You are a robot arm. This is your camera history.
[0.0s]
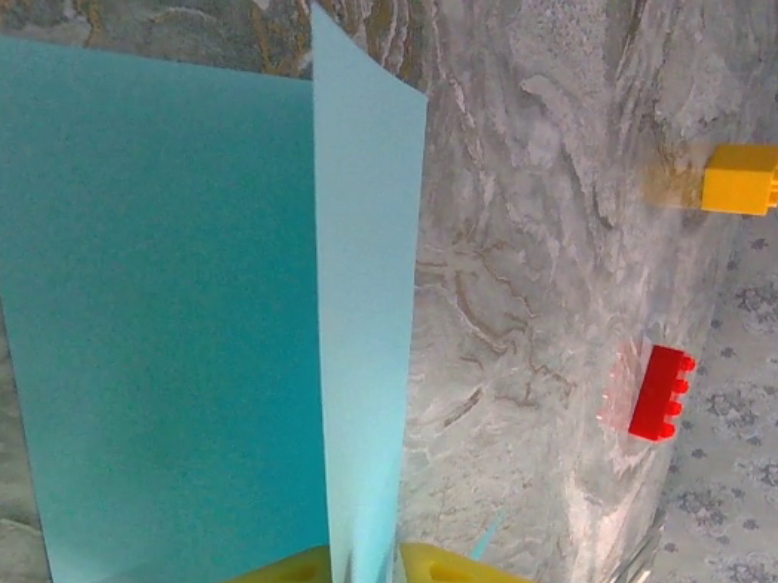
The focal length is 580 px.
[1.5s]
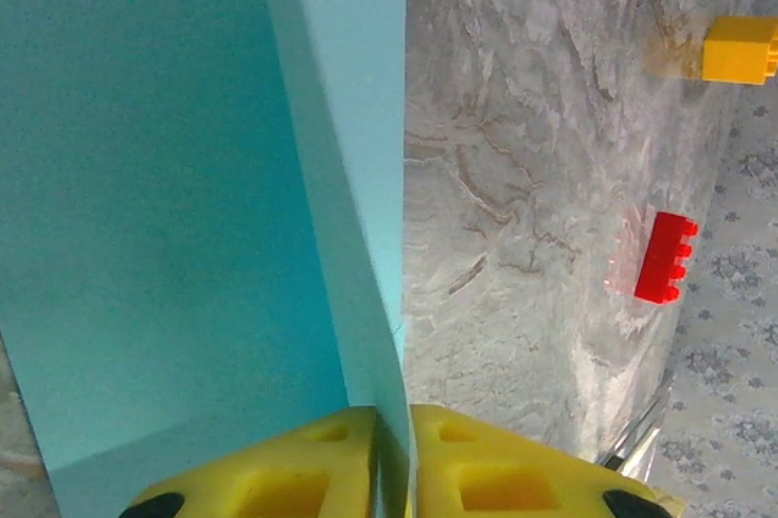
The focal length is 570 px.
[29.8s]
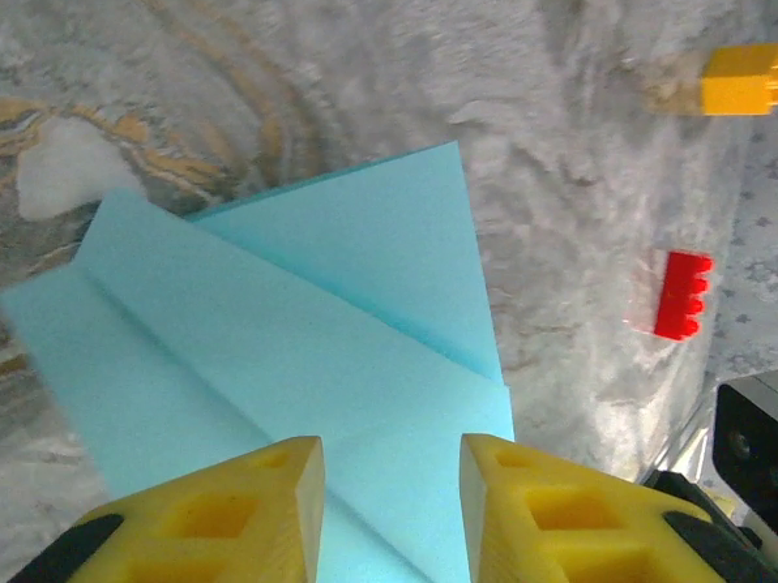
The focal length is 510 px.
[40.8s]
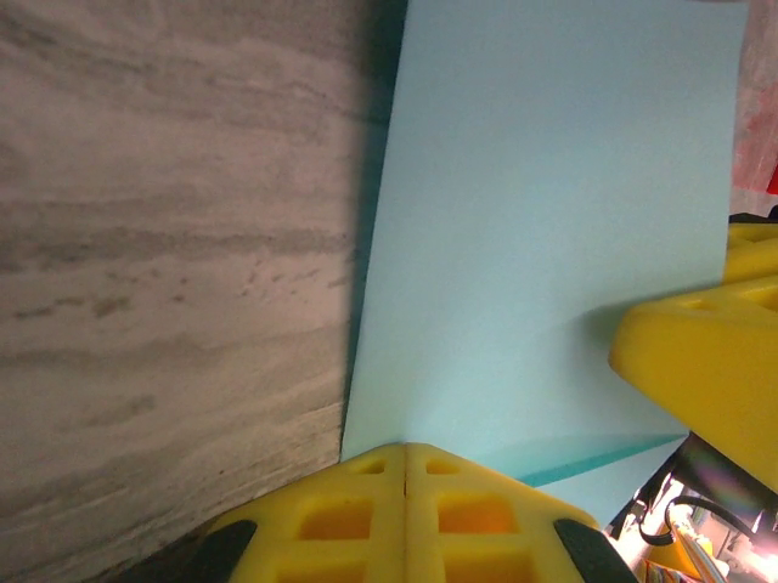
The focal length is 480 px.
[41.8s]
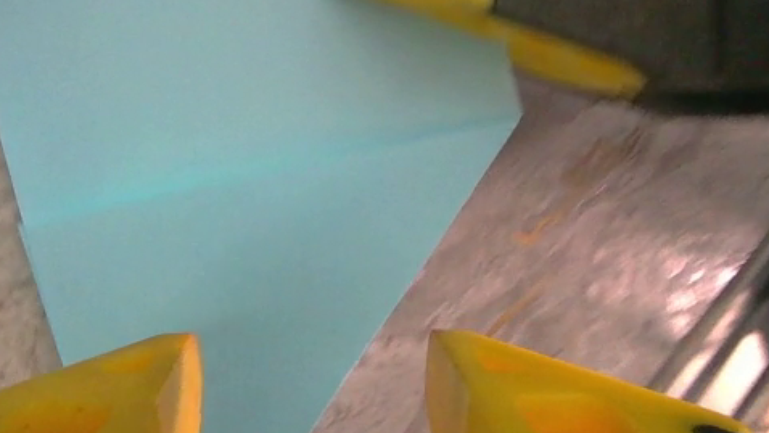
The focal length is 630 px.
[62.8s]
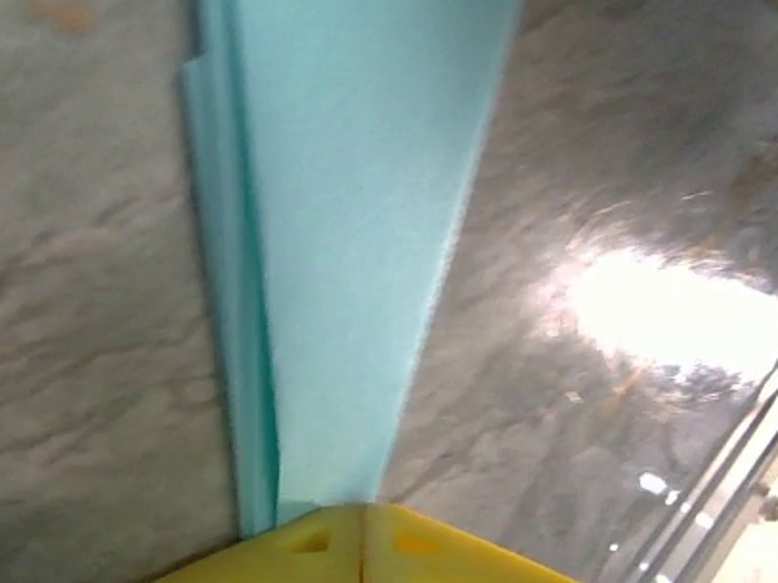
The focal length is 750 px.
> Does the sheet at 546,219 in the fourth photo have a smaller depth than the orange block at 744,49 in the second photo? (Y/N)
Y
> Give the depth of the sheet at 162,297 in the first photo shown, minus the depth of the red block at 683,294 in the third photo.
-26.6 cm
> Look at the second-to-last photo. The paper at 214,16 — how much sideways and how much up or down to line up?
left by 2.0 cm, then up by 3.6 cm
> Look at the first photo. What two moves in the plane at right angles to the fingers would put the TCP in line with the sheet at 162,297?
left by 3.6 cm, then up by 3.8 cm
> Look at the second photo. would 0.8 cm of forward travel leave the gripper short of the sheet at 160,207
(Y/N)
Y
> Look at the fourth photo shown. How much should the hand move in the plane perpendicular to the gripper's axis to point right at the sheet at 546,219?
right by 2.7 cm, then up by 4.6 cm
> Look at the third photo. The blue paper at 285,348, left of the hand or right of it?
left
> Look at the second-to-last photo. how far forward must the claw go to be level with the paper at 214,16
6.0 cm
